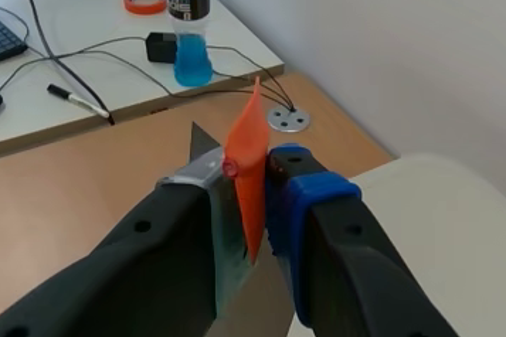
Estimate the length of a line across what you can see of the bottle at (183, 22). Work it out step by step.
Physical size ~ 6.0 cm
Edge pixels: (171, 23), (207, 21)
Size in pixels = sqrt((207 - 171)**2 + (23 - 21)**2) = 36 px
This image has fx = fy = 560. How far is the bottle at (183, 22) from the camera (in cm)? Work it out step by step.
Depth = focal length * physical size / size in pixels = 560 * 6.0 / 36 = 93.3 cm
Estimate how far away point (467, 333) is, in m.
0.43
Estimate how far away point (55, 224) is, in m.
0.76
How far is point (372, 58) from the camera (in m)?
0.89
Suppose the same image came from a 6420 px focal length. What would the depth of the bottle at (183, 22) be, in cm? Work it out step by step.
Depth = focal length * physical size / size in pixels = 6420 * 6.0 / 36 = 1070.0 cm
